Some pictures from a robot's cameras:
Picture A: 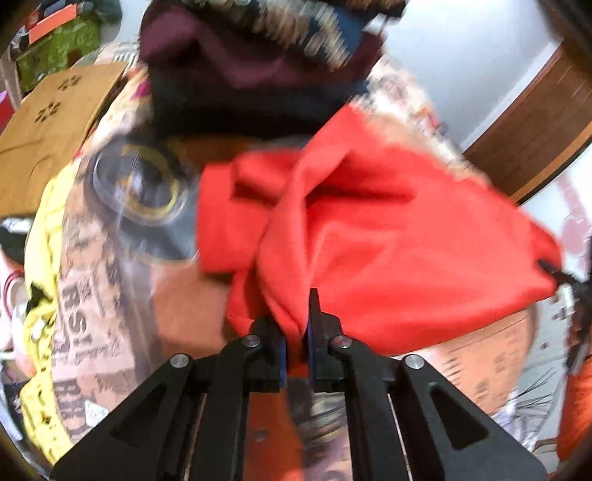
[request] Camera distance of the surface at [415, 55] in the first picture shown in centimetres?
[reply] 104.1 cm
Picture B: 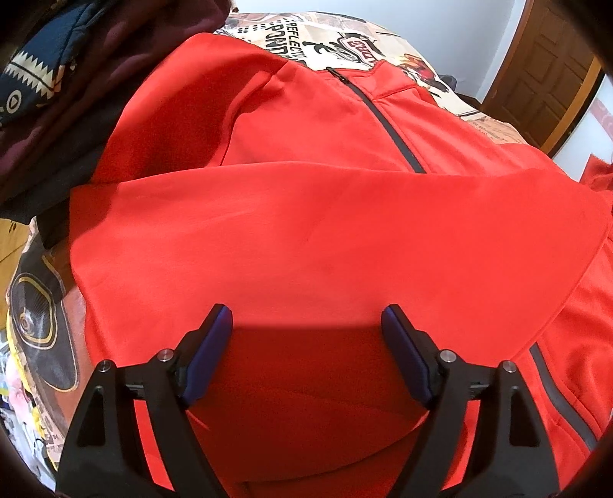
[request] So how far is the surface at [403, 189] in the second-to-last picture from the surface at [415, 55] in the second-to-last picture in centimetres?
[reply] 163.1 cm
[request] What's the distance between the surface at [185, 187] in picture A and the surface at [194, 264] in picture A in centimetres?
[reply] 7.3 cm
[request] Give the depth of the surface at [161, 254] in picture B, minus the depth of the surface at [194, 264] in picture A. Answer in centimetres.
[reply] -6.9 cm
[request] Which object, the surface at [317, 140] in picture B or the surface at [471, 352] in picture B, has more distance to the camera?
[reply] the surface at [317, 140] in picture B
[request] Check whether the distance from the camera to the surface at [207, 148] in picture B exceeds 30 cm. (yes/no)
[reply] no
